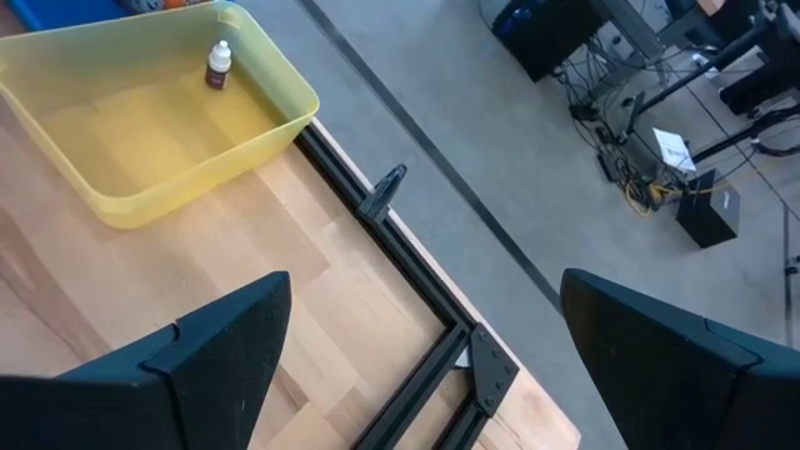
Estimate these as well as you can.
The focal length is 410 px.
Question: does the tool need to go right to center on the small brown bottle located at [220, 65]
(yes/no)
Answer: No

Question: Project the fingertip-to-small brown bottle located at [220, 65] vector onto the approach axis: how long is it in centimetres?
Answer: 28.0 cm

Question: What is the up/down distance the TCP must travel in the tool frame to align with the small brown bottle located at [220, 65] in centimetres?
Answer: Up by 6.0 cm

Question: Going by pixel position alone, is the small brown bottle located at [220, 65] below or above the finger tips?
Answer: Above

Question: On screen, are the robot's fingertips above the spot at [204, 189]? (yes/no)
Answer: No

